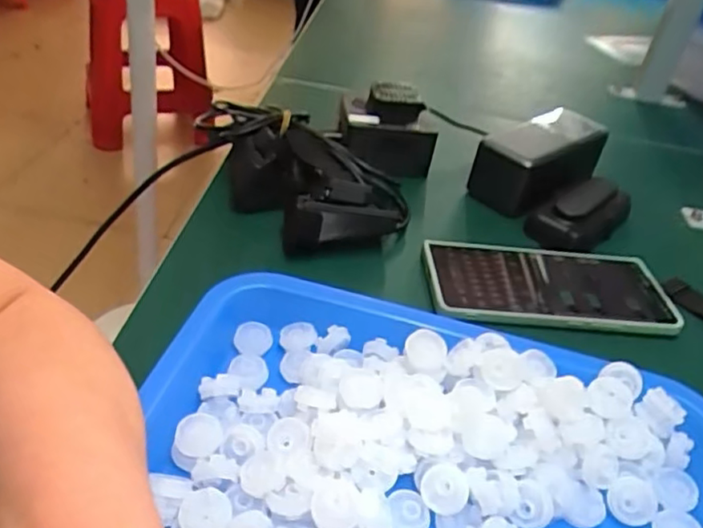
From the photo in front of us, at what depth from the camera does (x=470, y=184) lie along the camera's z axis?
50.9 centimetres

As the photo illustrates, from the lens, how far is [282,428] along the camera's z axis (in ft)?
0.958

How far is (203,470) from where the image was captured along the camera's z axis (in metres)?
0.273

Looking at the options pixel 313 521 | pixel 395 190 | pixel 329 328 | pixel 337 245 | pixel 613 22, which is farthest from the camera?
pixel 613 22

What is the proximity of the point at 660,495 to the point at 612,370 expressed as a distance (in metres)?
0.062

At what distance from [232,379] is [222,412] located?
18 mm

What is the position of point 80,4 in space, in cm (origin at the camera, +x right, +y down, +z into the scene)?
(-103.7, -99.2, 234.8)

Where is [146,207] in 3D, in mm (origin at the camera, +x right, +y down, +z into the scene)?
(-412, -113, 1238)

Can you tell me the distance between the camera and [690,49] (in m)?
0.700

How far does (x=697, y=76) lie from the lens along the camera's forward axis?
70.4 cm

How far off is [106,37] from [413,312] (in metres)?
2.178

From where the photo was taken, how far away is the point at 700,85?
70.9 centimetres

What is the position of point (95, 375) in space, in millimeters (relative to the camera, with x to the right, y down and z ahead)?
(-103, 45, 247)

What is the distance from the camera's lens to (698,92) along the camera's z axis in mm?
717

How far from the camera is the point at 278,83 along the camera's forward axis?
0.655m

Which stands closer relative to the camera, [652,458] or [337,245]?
[652,458]

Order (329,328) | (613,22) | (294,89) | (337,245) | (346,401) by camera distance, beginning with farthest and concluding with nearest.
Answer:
1. (613,22)
2. (294,89)
3. (337,245)
4. (329,328)
5. (346,401)

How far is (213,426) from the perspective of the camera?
289 mm

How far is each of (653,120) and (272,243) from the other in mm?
484

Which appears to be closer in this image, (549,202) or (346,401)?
(346,401)

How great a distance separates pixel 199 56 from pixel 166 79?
1.115ft

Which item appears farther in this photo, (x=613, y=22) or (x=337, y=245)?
(x=613, y=22)

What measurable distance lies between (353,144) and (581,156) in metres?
0.176
